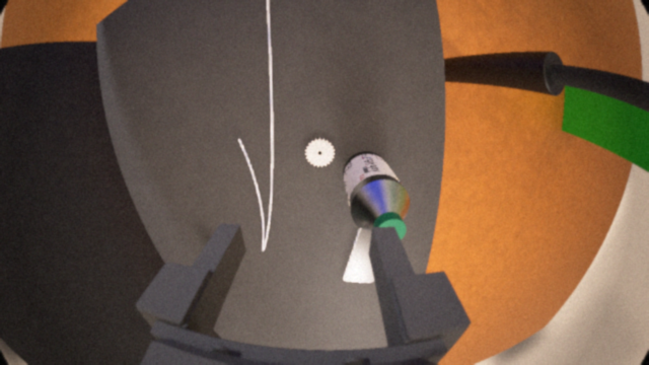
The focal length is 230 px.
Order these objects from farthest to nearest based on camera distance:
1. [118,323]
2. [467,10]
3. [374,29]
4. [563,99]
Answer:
[563,99] > [467,10] > [118,323] > [374,29]

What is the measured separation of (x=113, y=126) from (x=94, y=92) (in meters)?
0.17

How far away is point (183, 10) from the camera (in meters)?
0.23

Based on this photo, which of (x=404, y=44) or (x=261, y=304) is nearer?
(x=404, y=44)

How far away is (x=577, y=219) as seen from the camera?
1252mm

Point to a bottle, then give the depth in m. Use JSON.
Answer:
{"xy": [374, 193], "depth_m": 0.226}

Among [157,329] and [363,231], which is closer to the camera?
[157,329]

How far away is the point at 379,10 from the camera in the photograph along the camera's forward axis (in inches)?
9.48

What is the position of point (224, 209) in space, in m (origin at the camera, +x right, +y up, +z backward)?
(-0.173, -0.047, -0.366)

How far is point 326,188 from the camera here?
0.35 meters

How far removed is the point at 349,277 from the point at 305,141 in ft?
0.92

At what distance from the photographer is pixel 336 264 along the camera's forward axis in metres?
0.42

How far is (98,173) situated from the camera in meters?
0.34

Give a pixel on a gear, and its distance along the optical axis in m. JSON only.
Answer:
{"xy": [321, 156], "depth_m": 0.321}

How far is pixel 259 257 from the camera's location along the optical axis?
16.17 inches

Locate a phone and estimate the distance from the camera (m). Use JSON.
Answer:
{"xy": [359, 260], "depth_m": 0.404}

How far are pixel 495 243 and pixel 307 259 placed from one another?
5.093ft

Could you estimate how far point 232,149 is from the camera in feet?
1.06

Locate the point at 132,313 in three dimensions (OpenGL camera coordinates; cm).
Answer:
(-47.8, -32.7, -35.1)

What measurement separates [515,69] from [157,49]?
26.37 inches
